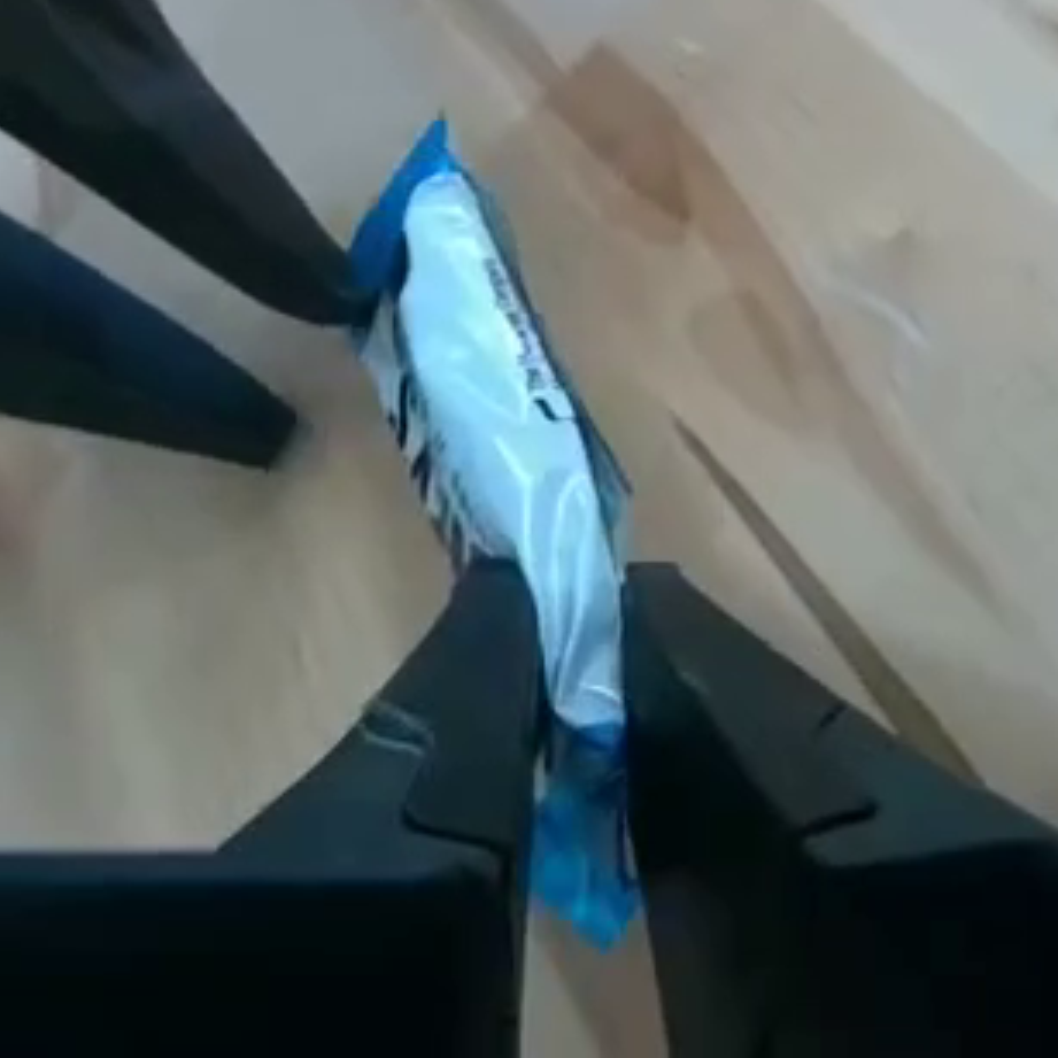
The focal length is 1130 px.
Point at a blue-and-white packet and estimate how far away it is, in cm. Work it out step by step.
Location: (515, 473)
Opposite edges: (451, 556), (625, 500)
Apparent size = sqrt((625 - 451)^2 + (556 - 500)^2) = 183 px
Real size ≈ 1.9 cm
Distance = focal length * real size / apparent size = 1130 * 1.9 / 183 = 11.7 cm
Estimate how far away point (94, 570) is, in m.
0.174
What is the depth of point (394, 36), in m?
0.169
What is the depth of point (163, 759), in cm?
15.5
